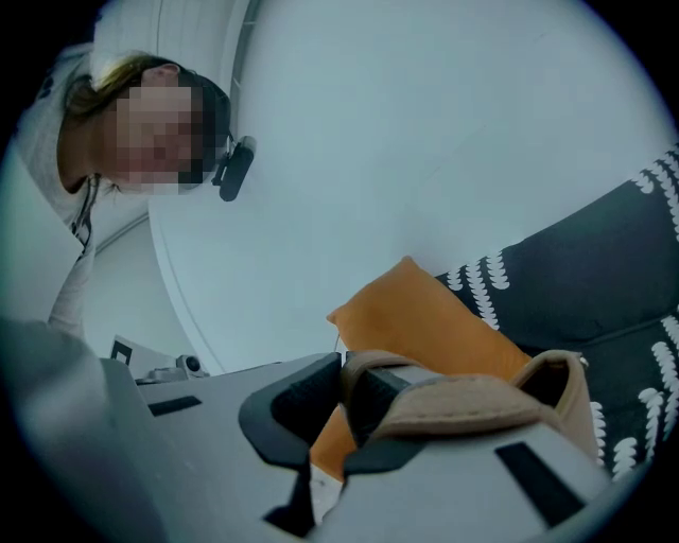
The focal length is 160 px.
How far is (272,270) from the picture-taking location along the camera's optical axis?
4.069 ft

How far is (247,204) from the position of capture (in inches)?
50.32

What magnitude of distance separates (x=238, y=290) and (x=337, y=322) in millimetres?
985

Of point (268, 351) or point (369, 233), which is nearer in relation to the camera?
point (369, 233)

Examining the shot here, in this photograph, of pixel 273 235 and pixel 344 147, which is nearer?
pixel 344 147

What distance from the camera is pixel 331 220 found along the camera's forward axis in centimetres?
86.9

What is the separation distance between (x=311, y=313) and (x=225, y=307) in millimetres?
672

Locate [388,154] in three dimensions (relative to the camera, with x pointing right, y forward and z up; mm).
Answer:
(171, 486, 424)

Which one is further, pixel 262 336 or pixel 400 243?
pixel 262 336

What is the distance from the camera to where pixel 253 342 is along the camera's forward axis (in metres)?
1.081

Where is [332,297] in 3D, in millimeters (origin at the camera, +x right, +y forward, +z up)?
(-56, 1081, -167)

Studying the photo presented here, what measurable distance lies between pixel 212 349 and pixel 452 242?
1563 millimetres

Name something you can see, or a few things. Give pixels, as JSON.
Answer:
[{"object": "tan strap", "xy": [466, 400]}]

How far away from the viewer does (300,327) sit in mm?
1240

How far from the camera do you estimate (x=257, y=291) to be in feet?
3.900

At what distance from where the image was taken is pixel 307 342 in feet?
4.041

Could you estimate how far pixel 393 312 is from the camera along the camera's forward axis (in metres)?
0.416

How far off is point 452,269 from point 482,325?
0.224 m
